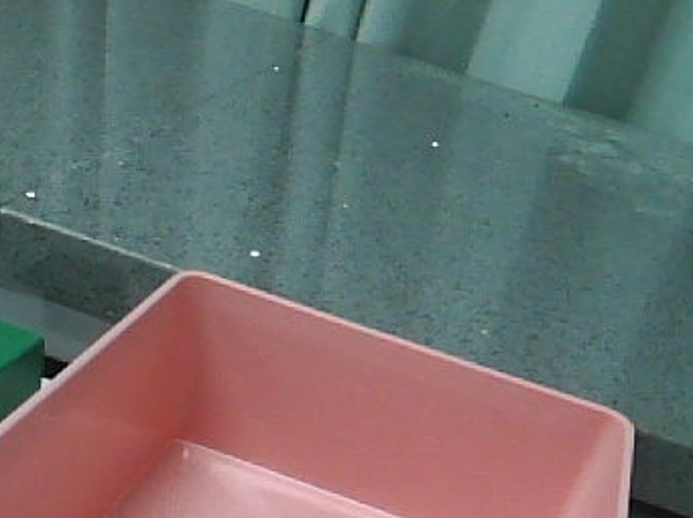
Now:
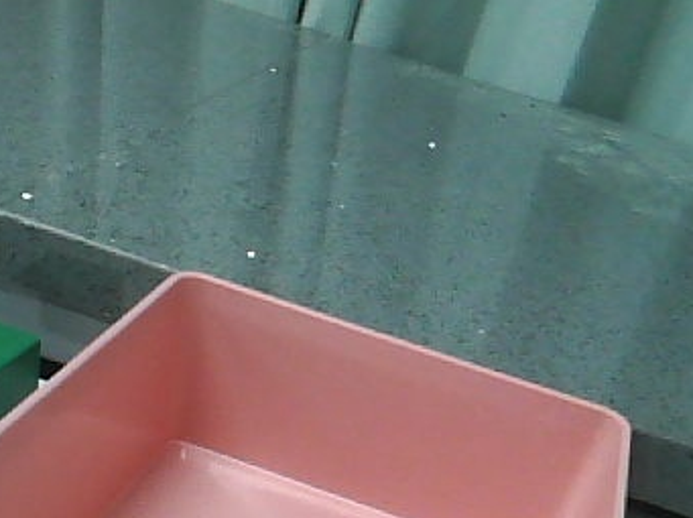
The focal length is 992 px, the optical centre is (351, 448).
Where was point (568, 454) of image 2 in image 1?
[570, 454]
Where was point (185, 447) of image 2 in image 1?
[188, 447]
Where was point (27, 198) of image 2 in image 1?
[31, 196]
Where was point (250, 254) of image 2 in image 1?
[254, 254]
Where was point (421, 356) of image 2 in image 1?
[424, 356]
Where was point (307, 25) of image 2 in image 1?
[311, 24]
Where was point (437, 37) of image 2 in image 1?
[441, 37]
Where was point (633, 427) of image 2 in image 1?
[636, 428]
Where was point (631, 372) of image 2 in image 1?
[633, 373]
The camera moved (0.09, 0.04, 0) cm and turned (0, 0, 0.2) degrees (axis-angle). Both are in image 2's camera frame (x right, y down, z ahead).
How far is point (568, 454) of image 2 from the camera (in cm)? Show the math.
Same point in image 1: (570, 454)
Lens distortion: small
Without the rotation = (570, 454) rotated by (0, 0, -0.2) degrees = (570, 453)
Parallax in x = 570 − 568 = 2 px, too small to triangulate
Estimated depth ≈ 48.5 cm
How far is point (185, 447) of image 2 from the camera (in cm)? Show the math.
Same point in image 1: (188, 447)
Lens distortion: small
Without the rotation = (188, 447) rotated by (0, 0, -0.2) degrees = (188, 448)
Parallax in x = 188 − 185 = 3 px, too small to triangulate
Estimated depth ≈ 53.9 cm
